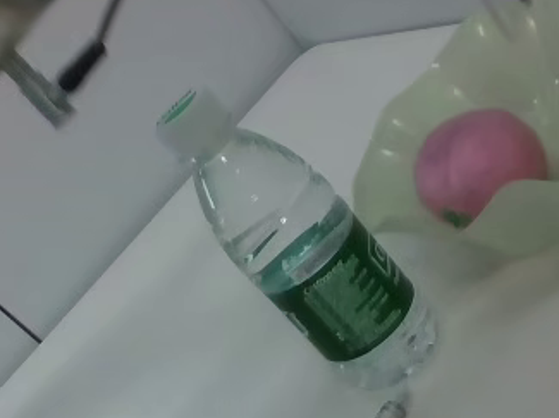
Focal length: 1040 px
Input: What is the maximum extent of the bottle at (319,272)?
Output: ~7.1in
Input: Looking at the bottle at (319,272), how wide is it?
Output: ~2.3in
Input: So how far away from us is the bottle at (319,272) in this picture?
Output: ~19.6in
